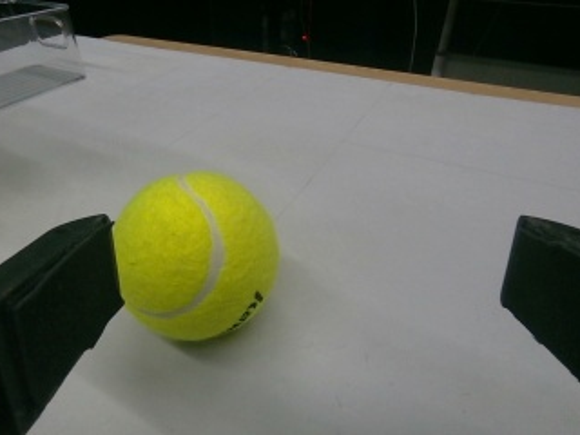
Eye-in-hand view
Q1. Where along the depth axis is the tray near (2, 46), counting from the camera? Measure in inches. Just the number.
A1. 13

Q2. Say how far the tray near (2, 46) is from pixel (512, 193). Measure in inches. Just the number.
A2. 17

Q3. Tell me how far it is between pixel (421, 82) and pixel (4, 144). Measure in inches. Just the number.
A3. 16

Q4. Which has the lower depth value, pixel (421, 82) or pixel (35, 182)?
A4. pixel (35, 182)

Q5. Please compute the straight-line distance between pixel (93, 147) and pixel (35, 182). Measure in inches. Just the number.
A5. 2

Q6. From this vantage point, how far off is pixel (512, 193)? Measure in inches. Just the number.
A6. 10

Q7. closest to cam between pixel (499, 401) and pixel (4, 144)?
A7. pixel (499, 401)

